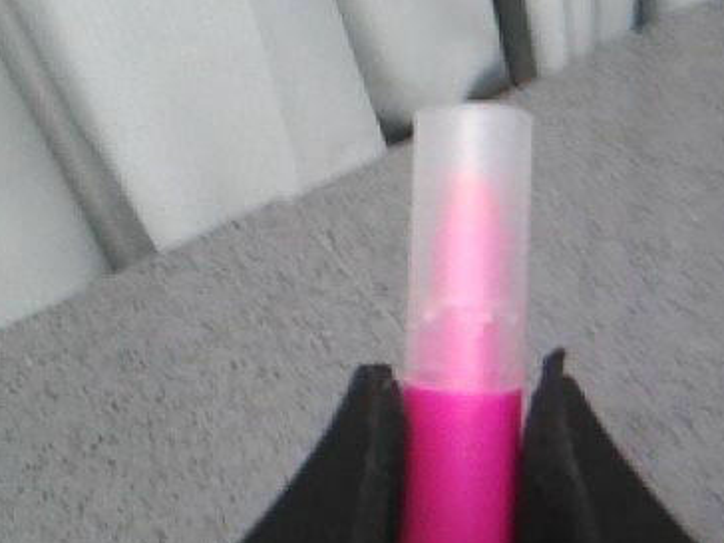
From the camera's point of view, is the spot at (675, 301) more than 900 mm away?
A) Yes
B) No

B)

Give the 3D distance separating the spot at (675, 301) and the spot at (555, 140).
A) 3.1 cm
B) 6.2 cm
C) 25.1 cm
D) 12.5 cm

D)

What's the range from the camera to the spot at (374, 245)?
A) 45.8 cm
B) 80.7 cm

A)

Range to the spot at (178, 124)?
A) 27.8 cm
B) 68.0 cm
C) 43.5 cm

C)

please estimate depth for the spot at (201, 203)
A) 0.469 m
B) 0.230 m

A)

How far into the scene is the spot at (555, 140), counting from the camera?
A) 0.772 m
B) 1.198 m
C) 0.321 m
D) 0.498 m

D)

